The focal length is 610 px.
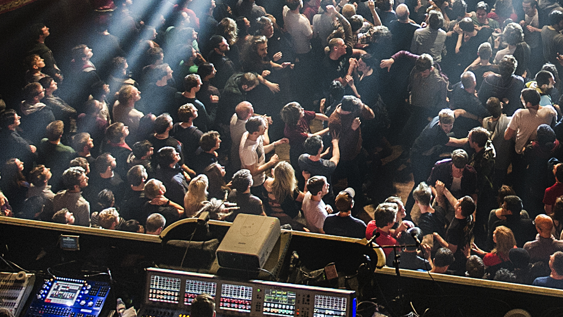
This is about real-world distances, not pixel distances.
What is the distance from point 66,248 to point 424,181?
4.02 meters

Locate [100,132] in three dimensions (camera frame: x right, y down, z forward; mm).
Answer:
(-2378, -336, 7938)

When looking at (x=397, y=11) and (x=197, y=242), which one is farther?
(x=397, y=11)

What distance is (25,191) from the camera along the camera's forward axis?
7.54m

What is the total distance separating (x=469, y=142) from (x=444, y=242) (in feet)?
4.20

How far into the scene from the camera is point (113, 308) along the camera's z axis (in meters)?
4.97

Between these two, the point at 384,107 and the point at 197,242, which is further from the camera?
the point at 384,107

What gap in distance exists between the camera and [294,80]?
846cm

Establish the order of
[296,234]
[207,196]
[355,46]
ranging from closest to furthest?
1. [296,234]
2. [207,196]
3. [355,46]

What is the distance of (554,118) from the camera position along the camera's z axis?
7076 millimetres

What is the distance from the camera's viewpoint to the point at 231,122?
7876 millimetres

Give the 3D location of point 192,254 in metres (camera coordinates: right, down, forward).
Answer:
(-0.74, 0.79, 5.00)

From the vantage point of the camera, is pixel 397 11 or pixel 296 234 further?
pixel 397 11

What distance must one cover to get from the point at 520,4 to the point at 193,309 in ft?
24.4

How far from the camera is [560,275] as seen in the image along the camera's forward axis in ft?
18.7

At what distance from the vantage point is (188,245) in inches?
198

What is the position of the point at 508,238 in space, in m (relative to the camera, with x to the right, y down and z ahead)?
(2.34, 0.82, 6.28)

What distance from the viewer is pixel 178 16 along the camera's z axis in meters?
9.23

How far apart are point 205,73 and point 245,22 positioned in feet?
4.32

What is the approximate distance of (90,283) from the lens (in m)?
5.07

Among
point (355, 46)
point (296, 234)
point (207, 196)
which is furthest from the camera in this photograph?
point (355, 46)

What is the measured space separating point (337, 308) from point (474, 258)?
7.87ft

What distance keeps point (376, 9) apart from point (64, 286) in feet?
20.0
